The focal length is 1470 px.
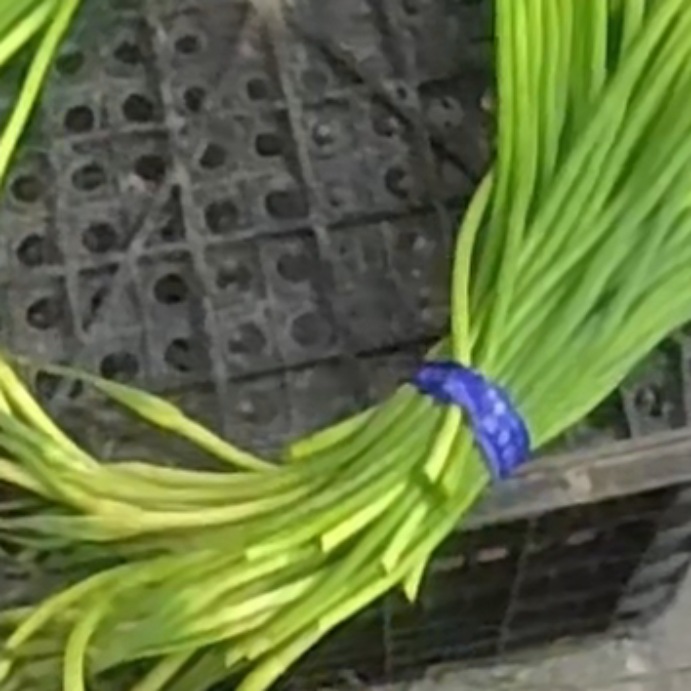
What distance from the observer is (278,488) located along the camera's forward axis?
506 mm

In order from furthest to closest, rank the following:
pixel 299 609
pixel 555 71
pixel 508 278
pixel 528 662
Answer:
1. pixel 528 662
2. pixel 555 71
3. pixel 508 278
4. pixel 299 609

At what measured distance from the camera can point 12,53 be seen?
0.610 meters

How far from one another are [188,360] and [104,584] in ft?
0.362

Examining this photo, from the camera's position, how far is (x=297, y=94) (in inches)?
24.14

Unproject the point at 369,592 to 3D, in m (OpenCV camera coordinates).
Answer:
(0.008, 0.079, 0.471)

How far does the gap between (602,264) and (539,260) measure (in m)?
0.022

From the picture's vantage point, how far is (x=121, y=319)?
57.6 cm

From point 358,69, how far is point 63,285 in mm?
152

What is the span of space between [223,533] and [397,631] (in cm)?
24.2

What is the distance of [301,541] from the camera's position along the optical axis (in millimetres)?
462

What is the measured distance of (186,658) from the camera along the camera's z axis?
49.8cm

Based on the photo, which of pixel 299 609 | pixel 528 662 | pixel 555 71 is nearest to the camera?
pixel 299 609

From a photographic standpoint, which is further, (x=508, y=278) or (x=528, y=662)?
(x=528, y=662)

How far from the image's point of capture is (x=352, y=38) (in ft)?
2.047

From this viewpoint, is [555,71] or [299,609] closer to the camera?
[299,609]

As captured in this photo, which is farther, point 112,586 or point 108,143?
point 108,143

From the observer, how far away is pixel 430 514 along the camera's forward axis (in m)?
0.475

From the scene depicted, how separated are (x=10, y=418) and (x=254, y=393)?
9.1cm

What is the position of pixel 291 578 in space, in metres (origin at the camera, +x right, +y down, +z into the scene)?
(-0.017, 0.075, 0.471)

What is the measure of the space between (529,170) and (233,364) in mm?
134

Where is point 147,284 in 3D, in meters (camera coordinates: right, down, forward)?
(-0.078, -0.024, 0.582)

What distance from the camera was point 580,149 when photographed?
553mm
